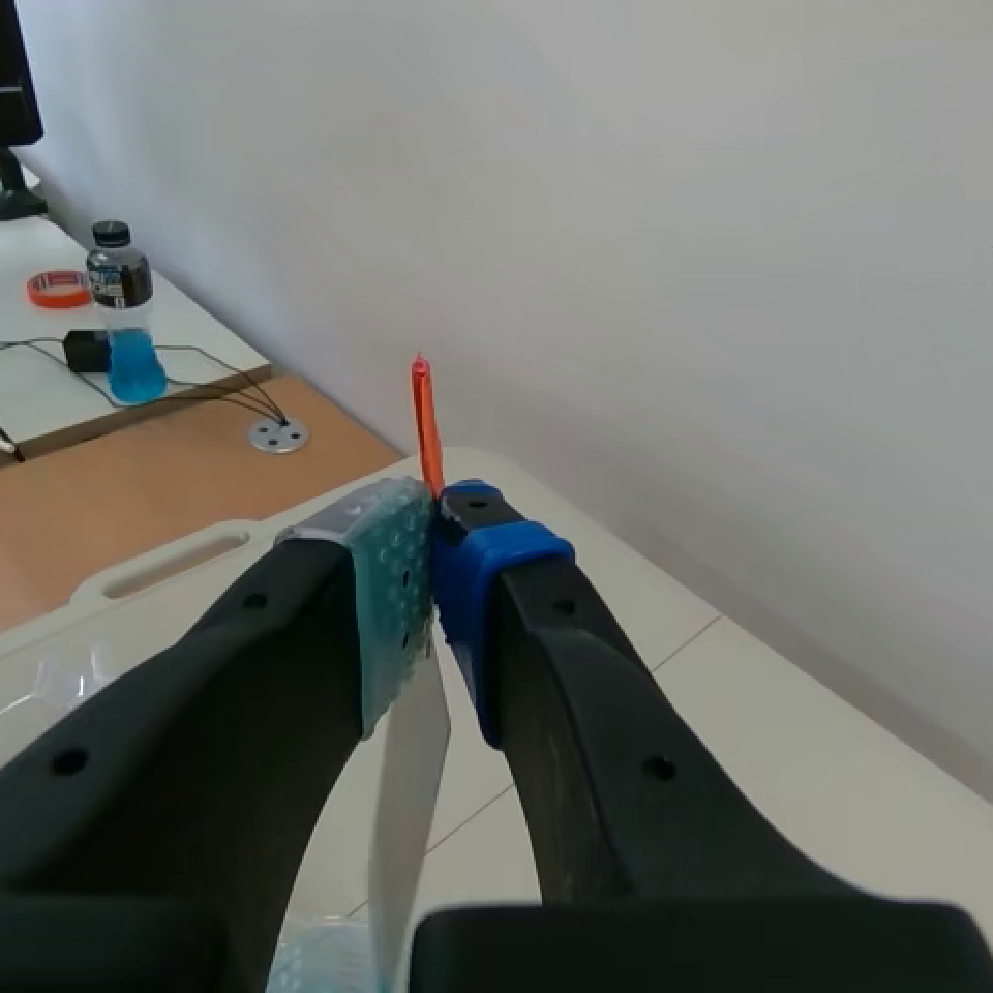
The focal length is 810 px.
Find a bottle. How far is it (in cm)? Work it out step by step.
Position in the image: (116, 267)
Edge pixels: (108, 220), (144, 400)
Size in pixels = √((144 - 108)² + (400 - 220)²) = 184 px
Real size ≈ 22.8 cm
Depth = focal length × real size / size in pixels = 810 × 22.8 / 184 = 100.4 cm
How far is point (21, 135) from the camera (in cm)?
122.2
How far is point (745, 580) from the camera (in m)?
0.740
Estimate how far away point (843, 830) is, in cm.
46.7
